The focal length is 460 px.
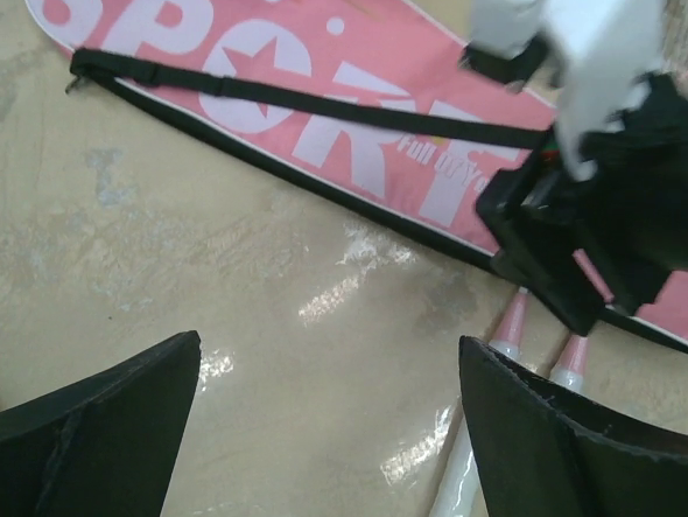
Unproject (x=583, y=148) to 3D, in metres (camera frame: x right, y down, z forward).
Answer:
(0.089, -0.041, 0.168)

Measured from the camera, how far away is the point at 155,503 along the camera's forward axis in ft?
0.379

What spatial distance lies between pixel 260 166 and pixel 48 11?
0.762 feet

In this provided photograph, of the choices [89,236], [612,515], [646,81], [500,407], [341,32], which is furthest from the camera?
[341,32]

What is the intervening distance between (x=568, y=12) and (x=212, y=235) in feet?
0.999

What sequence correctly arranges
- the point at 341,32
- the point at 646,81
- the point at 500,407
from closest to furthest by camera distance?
the point at 500,407, the point at 646,81, the point at 341,32

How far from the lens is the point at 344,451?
34.2cm

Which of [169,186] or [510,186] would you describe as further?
[169,186]

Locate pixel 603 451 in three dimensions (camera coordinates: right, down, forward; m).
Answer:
(0.037, 0.028, 0.063)

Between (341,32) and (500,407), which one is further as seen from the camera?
(341,32)

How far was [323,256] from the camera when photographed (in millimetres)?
378

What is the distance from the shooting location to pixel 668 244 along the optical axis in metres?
0.163

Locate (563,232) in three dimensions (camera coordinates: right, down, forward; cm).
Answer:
(9.5, -1.1, 19.5)

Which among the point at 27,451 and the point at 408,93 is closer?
the point at 27,451

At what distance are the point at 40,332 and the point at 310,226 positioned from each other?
0.228 metres

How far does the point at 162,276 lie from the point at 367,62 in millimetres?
252

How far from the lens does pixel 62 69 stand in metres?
0.412

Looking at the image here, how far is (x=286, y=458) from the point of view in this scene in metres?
0.340

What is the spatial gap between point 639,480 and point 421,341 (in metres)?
0.312

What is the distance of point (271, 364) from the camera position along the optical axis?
35.6 centimetres

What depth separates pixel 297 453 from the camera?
1.119 ft

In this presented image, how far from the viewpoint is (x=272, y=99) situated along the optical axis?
38.5 centimetres

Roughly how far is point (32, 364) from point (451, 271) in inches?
13.38
